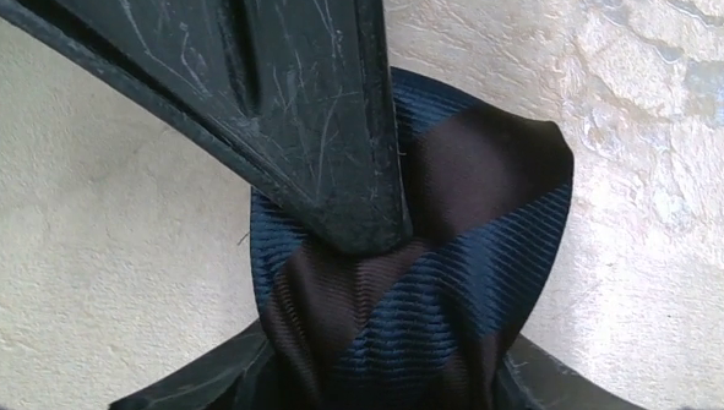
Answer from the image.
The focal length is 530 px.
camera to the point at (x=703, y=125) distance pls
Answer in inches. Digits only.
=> 6.4
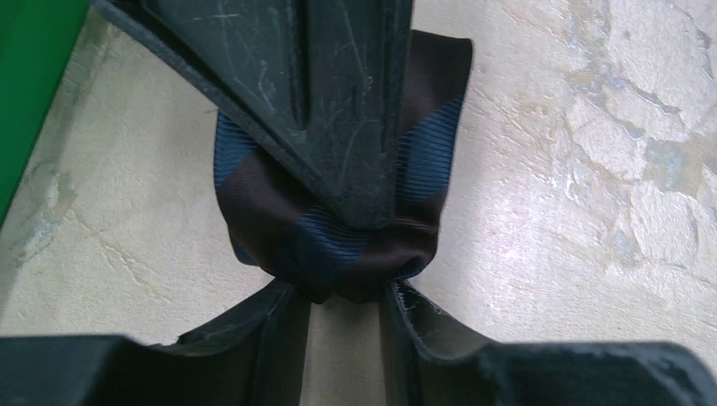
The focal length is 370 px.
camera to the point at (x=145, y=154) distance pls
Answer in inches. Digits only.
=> 6.5
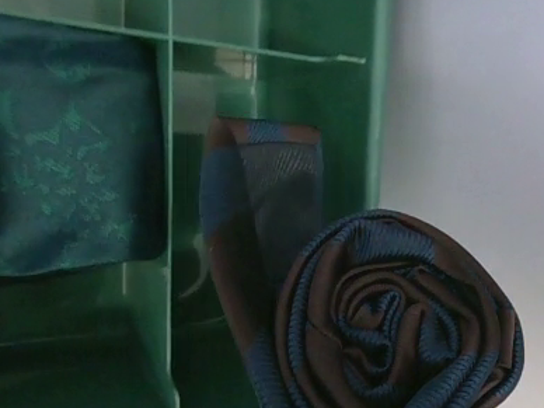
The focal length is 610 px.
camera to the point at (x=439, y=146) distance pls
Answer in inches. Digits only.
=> 8.0
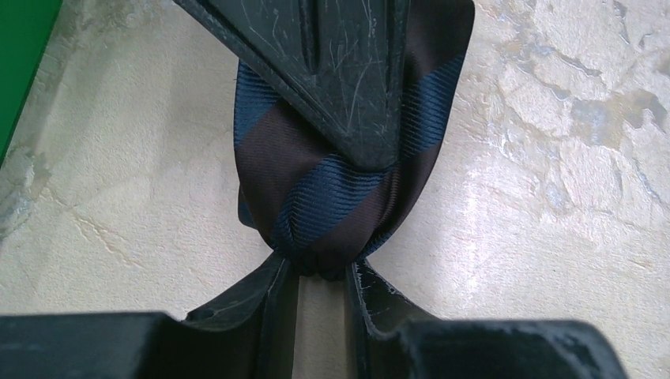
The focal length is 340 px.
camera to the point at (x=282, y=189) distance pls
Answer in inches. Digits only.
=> 3.7
